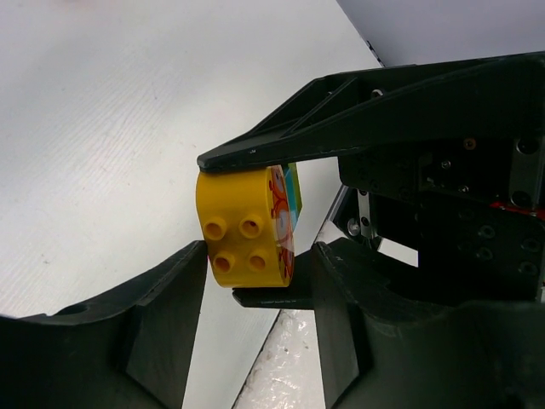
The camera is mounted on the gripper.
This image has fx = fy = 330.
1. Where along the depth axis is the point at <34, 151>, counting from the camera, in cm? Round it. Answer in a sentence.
Measured from the camera, the point at <34, 151> is 31 cm away.
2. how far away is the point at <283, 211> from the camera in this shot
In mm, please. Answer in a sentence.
The distance between the lens and the point at <283, 211> is 155 mm.
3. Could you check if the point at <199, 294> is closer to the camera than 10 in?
Yes.
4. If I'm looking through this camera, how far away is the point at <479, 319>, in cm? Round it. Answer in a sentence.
The camera sees the point at <479, 319> at a depth of 3 cm.
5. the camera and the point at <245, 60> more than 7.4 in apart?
Yes.
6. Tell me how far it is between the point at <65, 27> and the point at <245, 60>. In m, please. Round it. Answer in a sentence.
The distance from the point at <65, 27> to the point at <245, 60> is 0.21 m.
